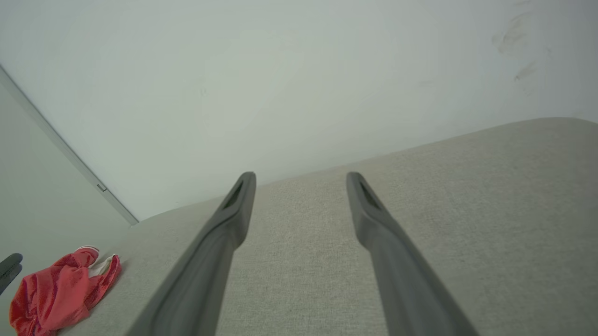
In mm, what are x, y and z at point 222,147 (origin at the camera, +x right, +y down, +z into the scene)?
(-238, -59, 719)

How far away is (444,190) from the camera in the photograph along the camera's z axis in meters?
0.301

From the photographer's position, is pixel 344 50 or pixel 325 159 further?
pixel 325 159

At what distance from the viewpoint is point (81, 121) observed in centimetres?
77.3

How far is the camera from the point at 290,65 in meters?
0.564

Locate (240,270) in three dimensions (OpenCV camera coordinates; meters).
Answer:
(-0.080, 0.147, 0.317)

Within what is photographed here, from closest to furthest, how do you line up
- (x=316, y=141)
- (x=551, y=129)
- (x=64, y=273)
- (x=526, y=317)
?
(x=526, y=317) < (x=551, y=129) < (x=64, y=273) < (x=316, y=141)

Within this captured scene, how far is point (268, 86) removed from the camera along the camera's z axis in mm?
599

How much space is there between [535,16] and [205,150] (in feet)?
2.892

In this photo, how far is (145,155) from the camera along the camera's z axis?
31.37 inches

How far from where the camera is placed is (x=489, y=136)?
1.246ft

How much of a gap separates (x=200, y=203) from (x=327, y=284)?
0.460 m

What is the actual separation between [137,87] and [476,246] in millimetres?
862

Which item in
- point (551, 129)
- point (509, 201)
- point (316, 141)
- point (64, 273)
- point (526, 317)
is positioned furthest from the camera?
point (316, 141)

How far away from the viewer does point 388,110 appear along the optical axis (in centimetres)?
57.5

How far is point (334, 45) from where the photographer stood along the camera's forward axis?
1.723 feet

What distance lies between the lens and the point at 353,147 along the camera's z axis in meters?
0.641

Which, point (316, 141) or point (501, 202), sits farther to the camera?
point (316, 141)

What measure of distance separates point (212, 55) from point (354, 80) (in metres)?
0.372

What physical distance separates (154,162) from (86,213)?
1.181 ft

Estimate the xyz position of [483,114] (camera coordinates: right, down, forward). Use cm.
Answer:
(45.2, -12.6, 53.7)

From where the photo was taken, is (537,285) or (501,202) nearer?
(537,285)

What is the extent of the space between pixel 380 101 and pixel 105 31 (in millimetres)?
771
